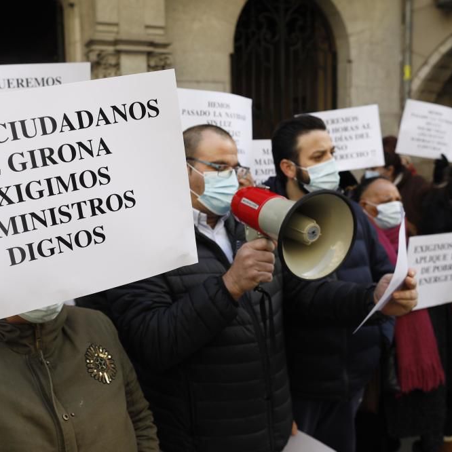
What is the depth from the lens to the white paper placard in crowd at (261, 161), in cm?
386.3
